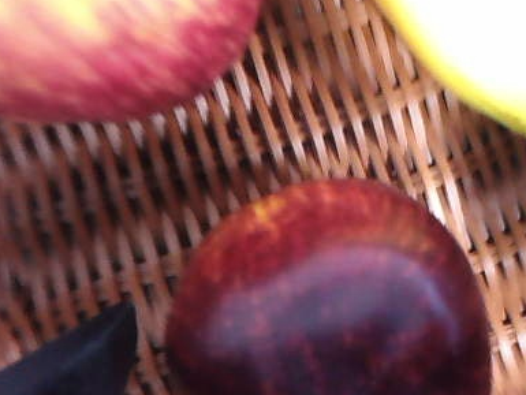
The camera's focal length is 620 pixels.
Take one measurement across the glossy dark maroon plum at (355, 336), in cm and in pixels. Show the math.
Real size ≈ 5.5 cm
Endpoints: (165, 336), (489, 336)
Apparent size = 489 - 165 = 324 px
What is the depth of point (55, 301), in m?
0.145
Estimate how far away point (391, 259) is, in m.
0.099
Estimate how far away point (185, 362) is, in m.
0.103
